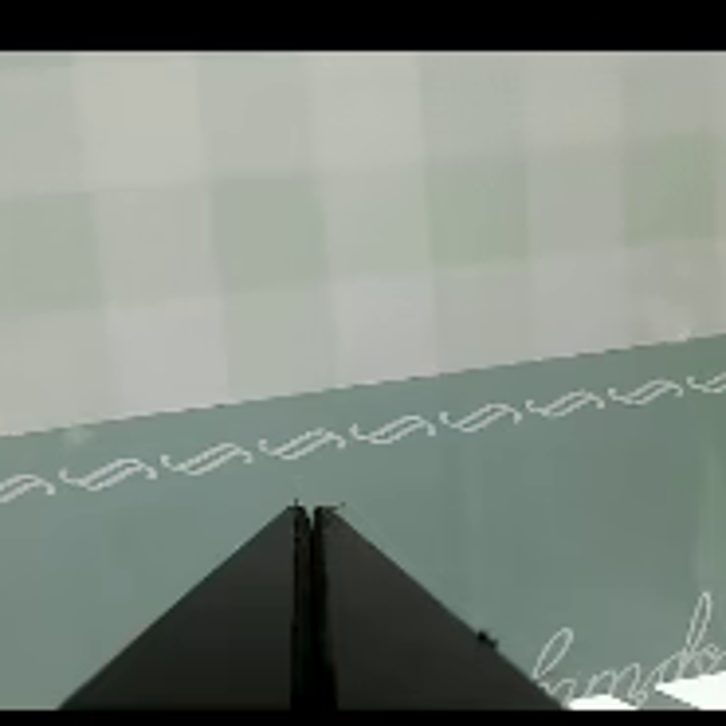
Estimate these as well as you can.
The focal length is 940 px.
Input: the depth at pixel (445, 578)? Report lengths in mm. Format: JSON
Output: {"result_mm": 365}
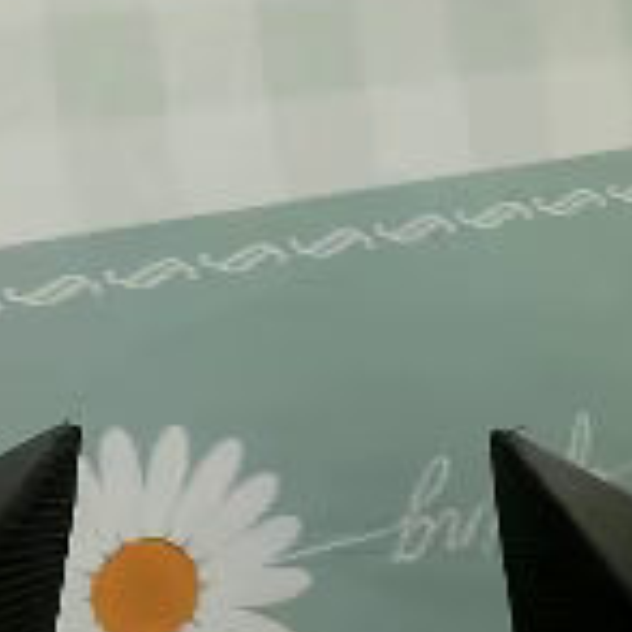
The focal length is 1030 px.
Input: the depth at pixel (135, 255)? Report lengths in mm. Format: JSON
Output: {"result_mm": 369}
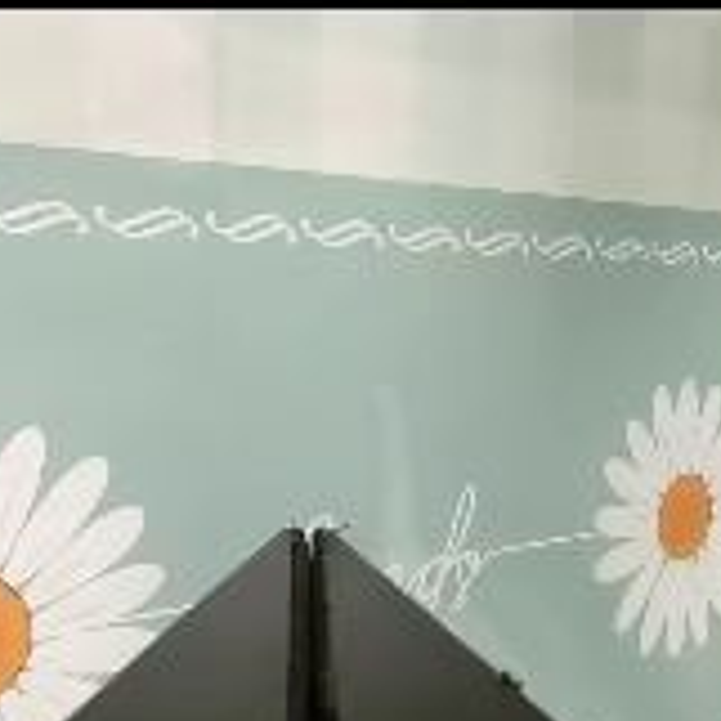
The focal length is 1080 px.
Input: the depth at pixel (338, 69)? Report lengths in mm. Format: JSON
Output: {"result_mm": 345}
